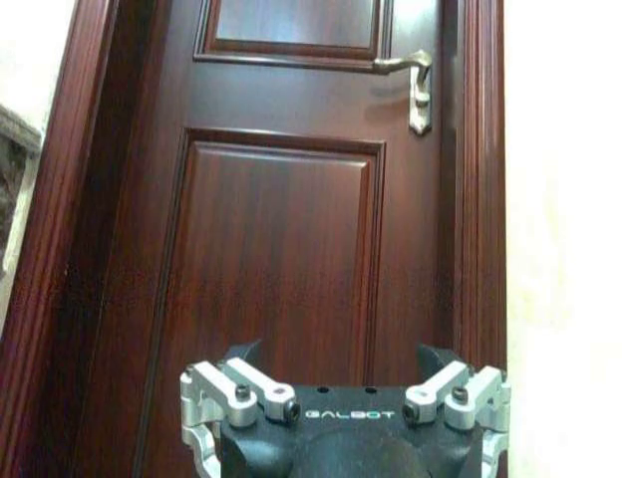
### Estimate how far from the lens the lever handle located at [413, 81] is. In cm, please.
67.5 cm

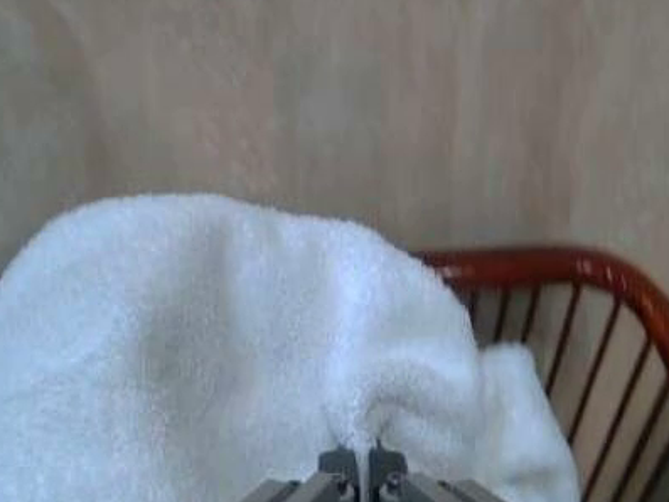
### Estimate how far from the lens the point at [41, 90] is. In cm, please.
22.2 cm

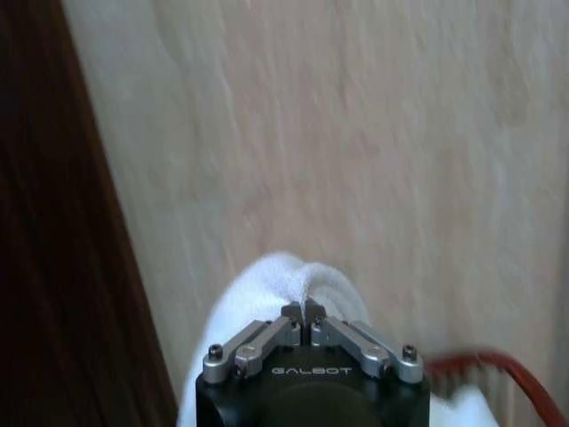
### Estimate how far from the lens the point at [438, 287] is. In cm, please.
35.1 cm

